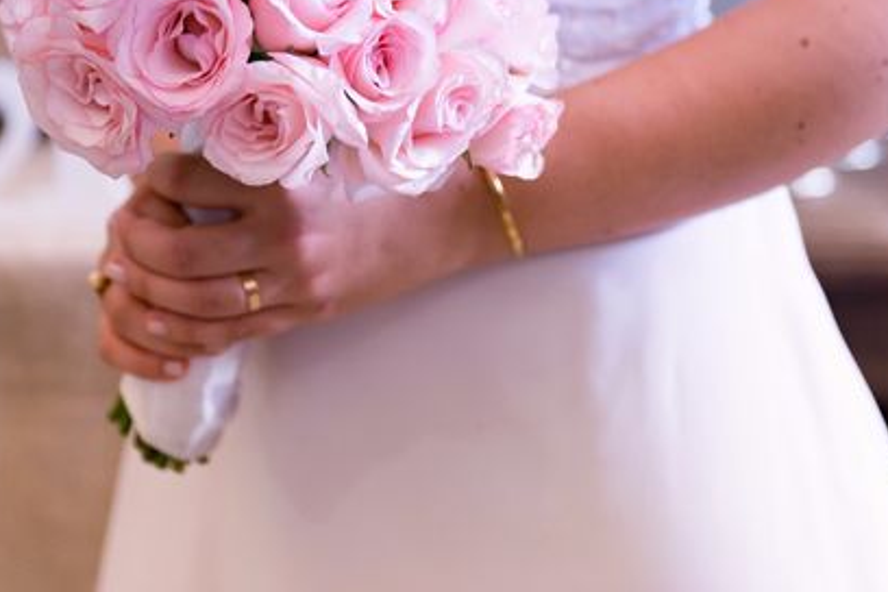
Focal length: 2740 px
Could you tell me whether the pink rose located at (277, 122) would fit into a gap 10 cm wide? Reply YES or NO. YES.
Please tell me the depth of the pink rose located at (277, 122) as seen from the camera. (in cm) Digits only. 98
